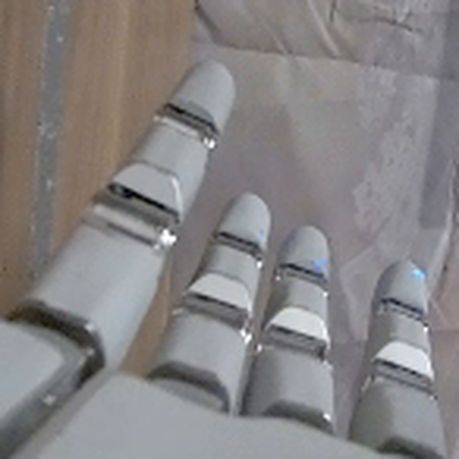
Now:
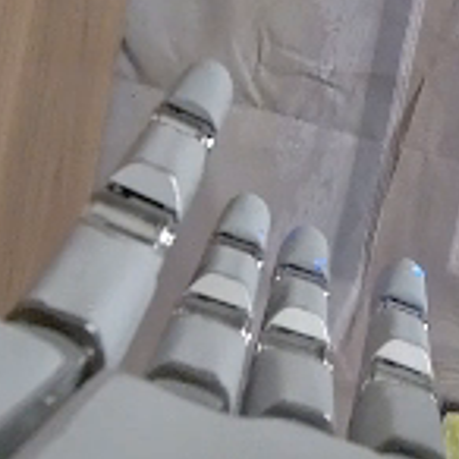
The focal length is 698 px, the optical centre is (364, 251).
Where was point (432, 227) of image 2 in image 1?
out of view
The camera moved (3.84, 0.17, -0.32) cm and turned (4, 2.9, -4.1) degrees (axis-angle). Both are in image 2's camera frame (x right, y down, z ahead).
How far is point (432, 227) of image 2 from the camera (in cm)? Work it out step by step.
Match in image 1: out of view, so can't triangulate
Estimated depth ~ 51.2 cm
